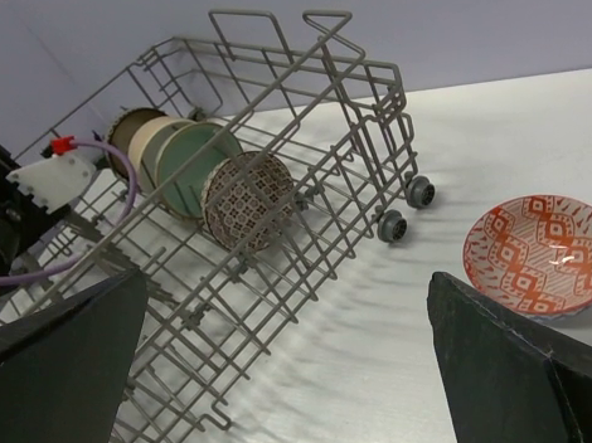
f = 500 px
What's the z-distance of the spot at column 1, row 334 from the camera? 9.5 cm
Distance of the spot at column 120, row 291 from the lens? 13.0 cm
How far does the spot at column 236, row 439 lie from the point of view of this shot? 46.0 cm
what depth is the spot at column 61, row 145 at 53.8 cm
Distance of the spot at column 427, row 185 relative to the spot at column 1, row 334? 48.2 cm
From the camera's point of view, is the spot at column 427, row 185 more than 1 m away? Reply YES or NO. NO
